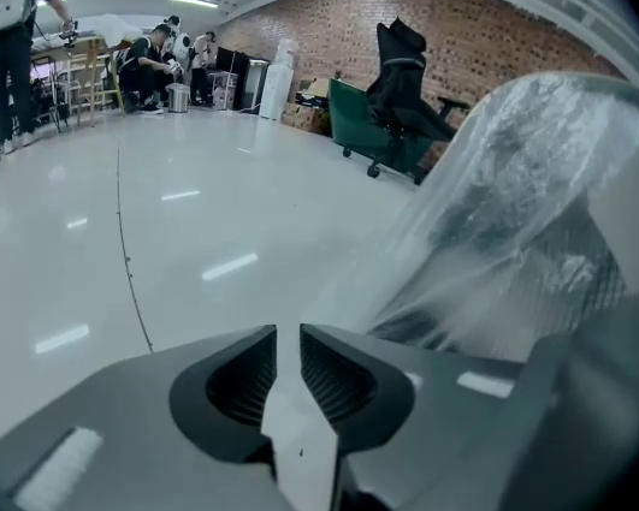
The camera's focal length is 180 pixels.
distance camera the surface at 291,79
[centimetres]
202.0
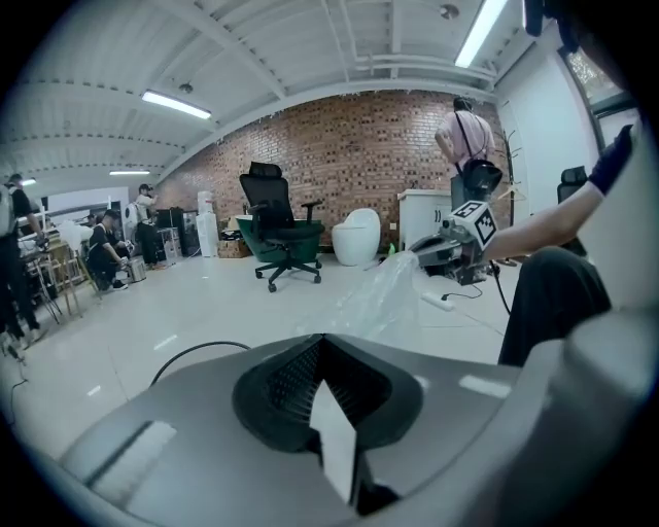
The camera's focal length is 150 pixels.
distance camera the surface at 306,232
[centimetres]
116.5
